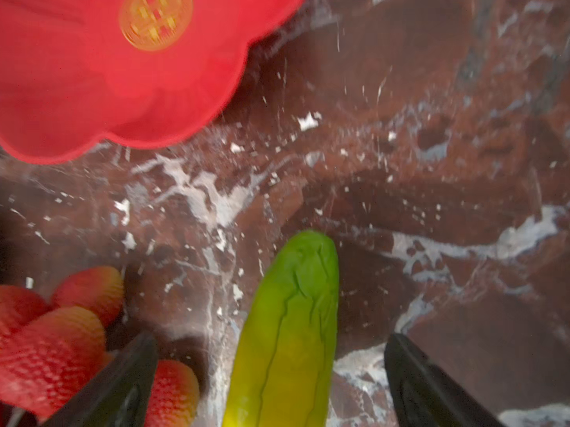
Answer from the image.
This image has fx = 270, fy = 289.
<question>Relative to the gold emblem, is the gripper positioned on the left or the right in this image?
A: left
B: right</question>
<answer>B: right</answer>
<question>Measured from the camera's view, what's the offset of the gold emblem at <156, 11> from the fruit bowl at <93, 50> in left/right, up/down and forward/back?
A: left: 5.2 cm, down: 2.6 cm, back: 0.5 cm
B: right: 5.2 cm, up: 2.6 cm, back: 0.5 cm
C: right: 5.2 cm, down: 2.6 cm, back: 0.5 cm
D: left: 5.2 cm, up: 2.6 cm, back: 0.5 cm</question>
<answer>B: right: 5.2 cm, up: 2.6 cm, back: 0.5 cm</answer>
